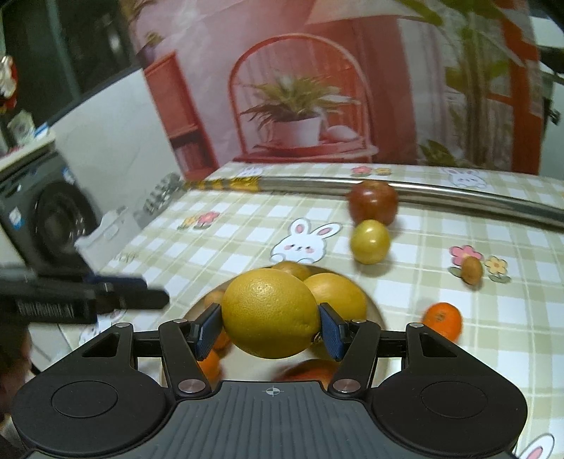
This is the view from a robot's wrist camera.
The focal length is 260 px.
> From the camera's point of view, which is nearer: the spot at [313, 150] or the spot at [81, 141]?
the spot at [313, 150]
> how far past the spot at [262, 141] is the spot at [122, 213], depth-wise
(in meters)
0.391 meters
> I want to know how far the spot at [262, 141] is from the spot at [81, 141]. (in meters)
1.170 meters
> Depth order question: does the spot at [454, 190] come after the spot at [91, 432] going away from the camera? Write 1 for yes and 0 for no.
1
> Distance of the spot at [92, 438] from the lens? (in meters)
0.032 meters
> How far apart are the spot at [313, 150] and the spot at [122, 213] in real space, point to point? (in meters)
0.983 meters
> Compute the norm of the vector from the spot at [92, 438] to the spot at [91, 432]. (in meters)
0.002 meters
